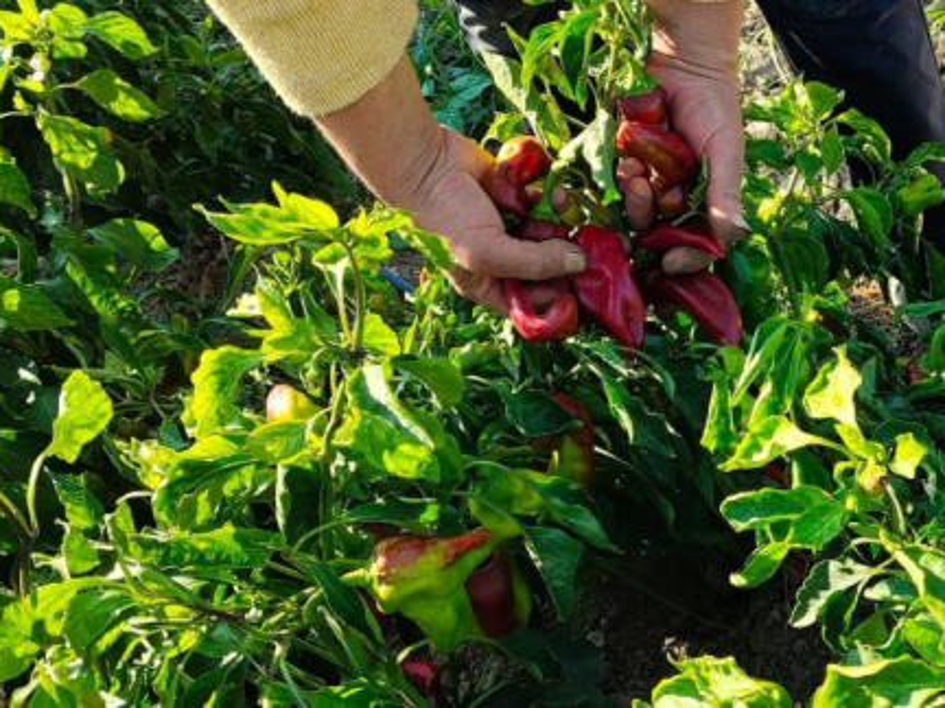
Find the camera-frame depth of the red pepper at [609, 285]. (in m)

It's roughly 1.280 m from the lens.

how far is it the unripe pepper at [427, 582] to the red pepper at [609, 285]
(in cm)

My estimate is 23.0 cm.

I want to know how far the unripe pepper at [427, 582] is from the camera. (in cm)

116.6 cm or so.

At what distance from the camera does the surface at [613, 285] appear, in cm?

The depth is 128.0 cm.

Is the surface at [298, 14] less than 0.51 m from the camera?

no

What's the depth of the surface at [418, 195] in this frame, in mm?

Maybe 1299 mm.

